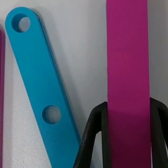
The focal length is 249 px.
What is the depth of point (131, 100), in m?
0.117
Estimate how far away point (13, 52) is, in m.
0.138
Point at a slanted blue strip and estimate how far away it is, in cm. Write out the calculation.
Position in the image: (41, 90)
Endpoints: (30, 104), (65, 92)
Apparent span = √((65 − 30)² + (104 − 92)²) = 37 px
Real span ≈ 1.9 cm
Depth = focal length × real span / apparent span = 249 × 1.9 / 37 = 12.8 cm
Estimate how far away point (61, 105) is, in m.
0.131
